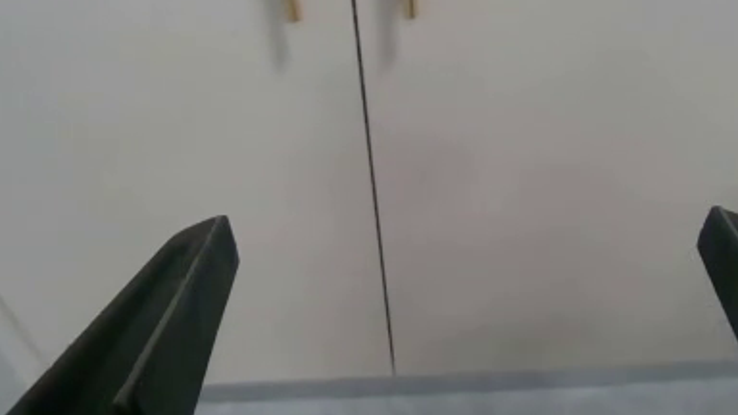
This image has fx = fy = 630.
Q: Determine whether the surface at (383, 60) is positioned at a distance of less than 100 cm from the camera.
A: yes
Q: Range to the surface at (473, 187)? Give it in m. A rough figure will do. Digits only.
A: 0.57
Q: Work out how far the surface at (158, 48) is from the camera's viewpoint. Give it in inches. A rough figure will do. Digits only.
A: 19
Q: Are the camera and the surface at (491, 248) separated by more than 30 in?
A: no
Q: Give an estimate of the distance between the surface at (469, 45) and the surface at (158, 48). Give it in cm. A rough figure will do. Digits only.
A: 23
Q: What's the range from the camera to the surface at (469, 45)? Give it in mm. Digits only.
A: 482
